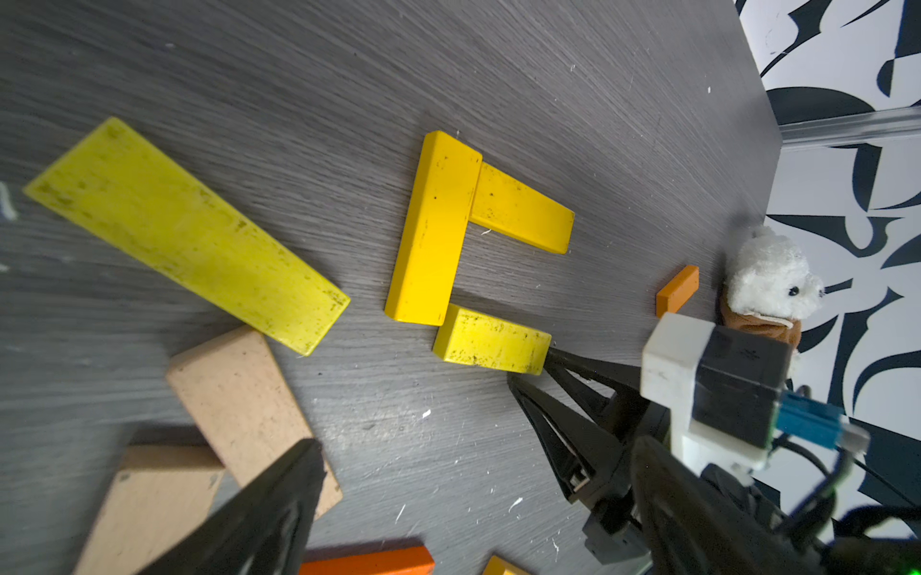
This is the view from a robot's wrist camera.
does the tan block seen at [239, 398] fall within 6 inches of gripper tips
Reply YES or NO.
YES
Is the fingertip distance to the flat lime plank seen at [184, 234] shorter than 11 inches? Reply YES or NO.
YES
